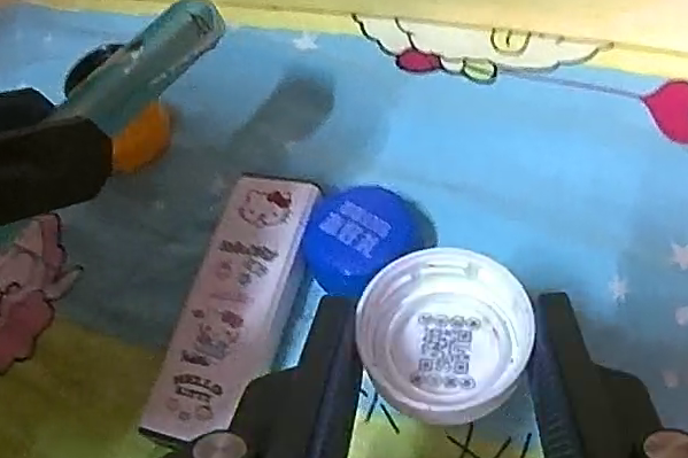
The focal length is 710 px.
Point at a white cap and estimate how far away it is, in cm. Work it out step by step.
Position in the image: (447, 349)
Endpoints: (408, 415), (476, 252)
Apparent size = sqrt((476 - 408)^2 + (415 - 252)^2) = 177 px
True size ≈ 3.1 cm
Depth = focal length * true size / apparent size = 710 * 3.1 / 177 = 12.4 cm
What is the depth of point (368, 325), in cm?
11.9
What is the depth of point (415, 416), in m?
0.116
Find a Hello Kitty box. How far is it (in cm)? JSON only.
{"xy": [232, 309], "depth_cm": 16.5}
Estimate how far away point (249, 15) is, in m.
0.259
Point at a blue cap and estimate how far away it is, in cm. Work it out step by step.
Position in the image: (366, 237)
Endpoints: (307, 269), (407, 200)
Apparent size = sqrt((407 - 307)^2 + (269 - 200)^2) = 121 px
True size ≈ 3.1 cm
Depth = focal length * true size / apparent size = 710 * 3.1 / 121 = 18.2 cm
